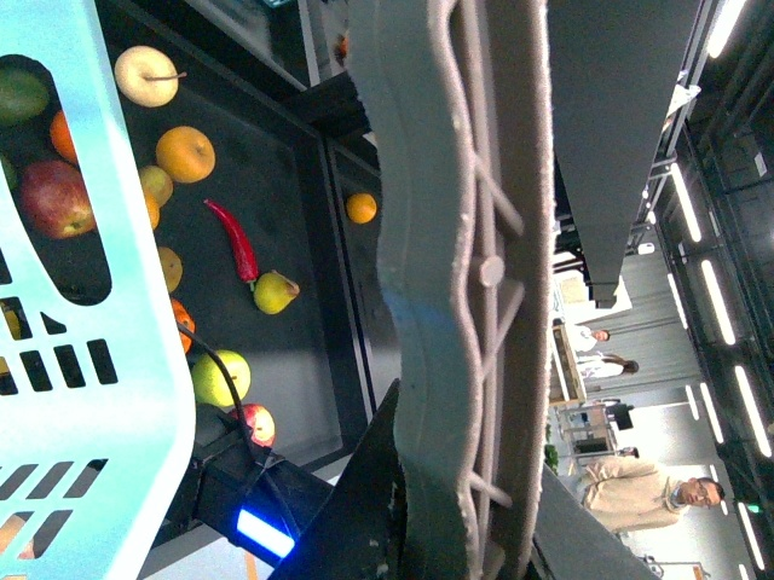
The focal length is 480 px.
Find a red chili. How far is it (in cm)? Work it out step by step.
Position in the image: (232, 239)
Endpoints: (217, 202), (254, 280)
Apparent size = sqrt((254 - 217)^2 + (280 - 202)^2) = 86 px
Real size: about 13.8 cm
Distance = focal length * real size / apparent size = 480 * 13.8 / 86 = 77.0 cm
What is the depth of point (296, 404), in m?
0.844
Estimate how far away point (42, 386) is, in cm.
25.3
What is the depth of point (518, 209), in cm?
6.6
